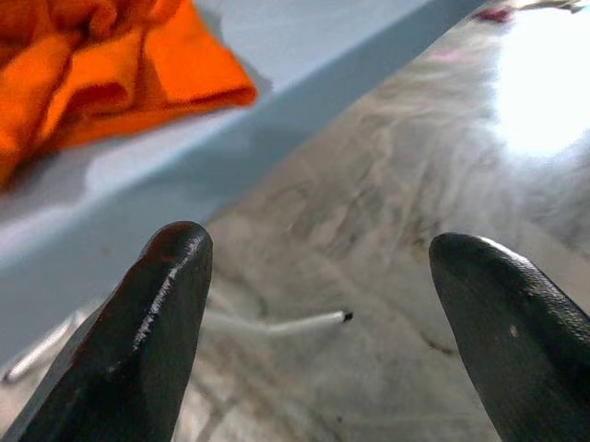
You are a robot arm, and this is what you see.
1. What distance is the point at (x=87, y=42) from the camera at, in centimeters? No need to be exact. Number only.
22
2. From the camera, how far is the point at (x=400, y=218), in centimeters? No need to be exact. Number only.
111
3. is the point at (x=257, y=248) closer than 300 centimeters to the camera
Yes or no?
yes
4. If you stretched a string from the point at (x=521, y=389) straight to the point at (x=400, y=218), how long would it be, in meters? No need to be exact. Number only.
1.08
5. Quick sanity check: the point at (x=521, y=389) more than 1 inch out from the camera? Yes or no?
yes
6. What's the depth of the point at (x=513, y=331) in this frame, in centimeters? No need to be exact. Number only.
7
